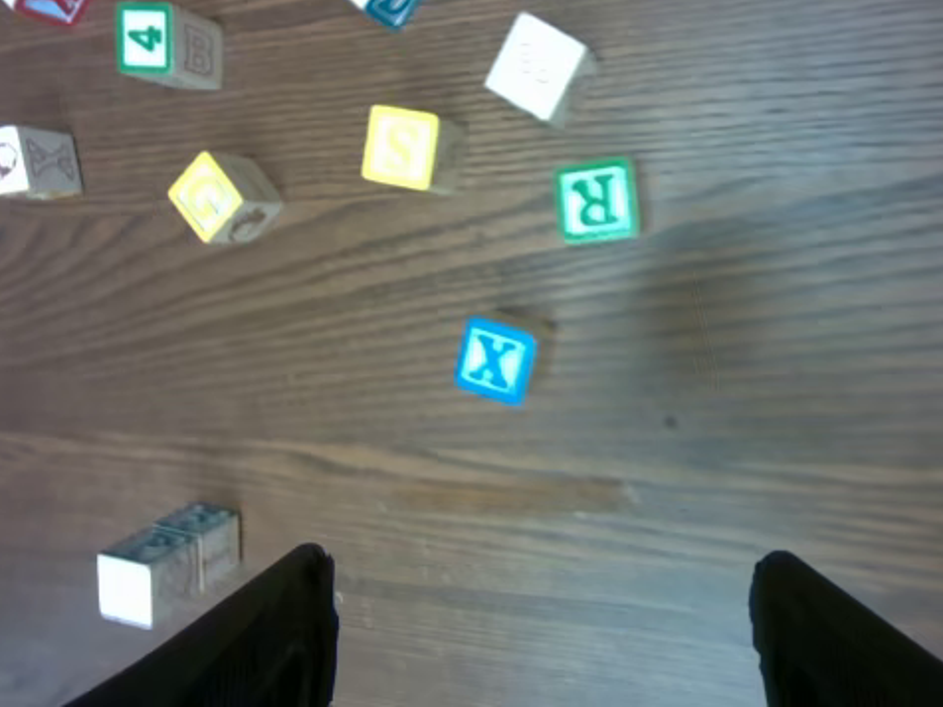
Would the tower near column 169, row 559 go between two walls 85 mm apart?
yes
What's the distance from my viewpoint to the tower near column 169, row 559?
30 cm
